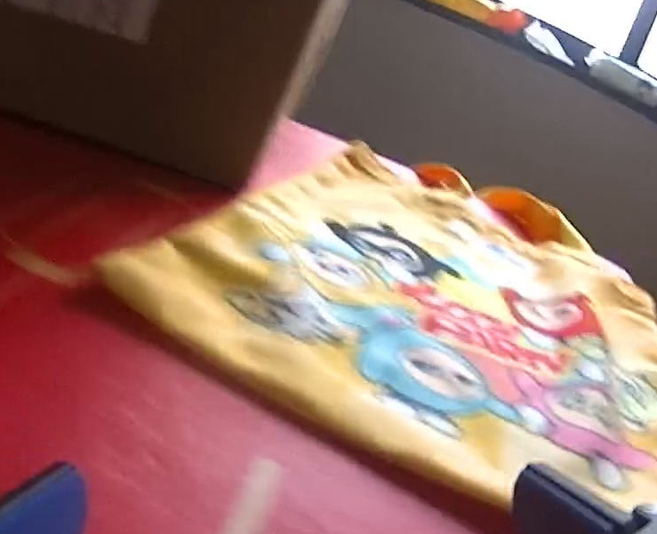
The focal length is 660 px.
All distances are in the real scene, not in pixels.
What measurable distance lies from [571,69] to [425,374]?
1249 millimetres

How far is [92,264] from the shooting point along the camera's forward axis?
324 millimetres

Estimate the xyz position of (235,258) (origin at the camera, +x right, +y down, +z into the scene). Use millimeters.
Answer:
(-52, -5, 366)

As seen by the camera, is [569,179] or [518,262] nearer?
[518,262]

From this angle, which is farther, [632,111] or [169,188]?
[632,111]

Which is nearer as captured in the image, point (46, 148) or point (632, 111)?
point (46, 148)

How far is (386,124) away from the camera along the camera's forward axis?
1479mm

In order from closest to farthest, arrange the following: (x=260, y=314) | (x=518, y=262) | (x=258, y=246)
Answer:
(x=260, y=314) → (x=258, y=246) → (x=518, y=262)

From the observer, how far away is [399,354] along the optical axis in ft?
1.164

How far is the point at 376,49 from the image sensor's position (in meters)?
1.426

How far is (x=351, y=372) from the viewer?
31.8cm

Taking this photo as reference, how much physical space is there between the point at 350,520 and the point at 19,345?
0.151m

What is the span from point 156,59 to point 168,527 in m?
0.340

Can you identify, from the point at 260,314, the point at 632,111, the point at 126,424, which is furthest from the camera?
the point at 632,111

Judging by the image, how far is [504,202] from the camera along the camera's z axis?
2.291 ft

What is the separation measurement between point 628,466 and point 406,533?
16.5cm

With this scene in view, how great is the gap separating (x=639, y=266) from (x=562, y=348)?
1.222 m

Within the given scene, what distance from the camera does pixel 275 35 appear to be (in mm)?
430

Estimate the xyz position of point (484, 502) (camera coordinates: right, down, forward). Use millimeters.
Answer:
(69, 102, 269)

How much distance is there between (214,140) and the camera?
46.2 centimetres

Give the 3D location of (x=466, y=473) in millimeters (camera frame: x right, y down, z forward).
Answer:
(60, 88, 271)

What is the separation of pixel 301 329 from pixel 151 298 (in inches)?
3.02

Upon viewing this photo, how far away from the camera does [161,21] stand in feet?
1.399
